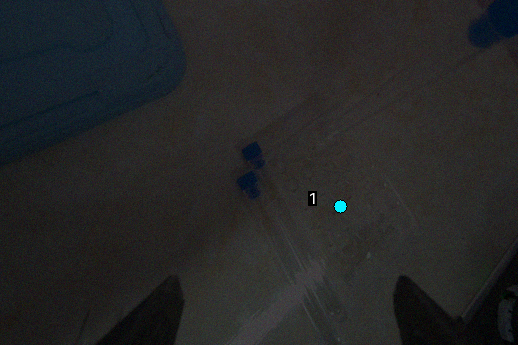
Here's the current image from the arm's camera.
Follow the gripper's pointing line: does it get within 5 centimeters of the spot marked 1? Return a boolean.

false

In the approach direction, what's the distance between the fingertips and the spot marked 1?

12.1 centimeters

